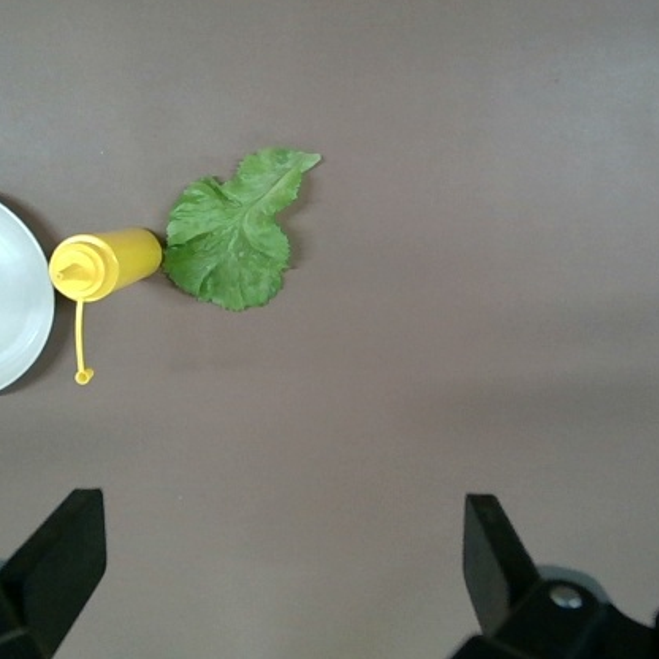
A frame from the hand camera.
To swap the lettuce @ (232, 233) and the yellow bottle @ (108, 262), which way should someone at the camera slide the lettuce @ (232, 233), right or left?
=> left
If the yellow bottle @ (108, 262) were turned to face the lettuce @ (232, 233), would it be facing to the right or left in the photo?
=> right
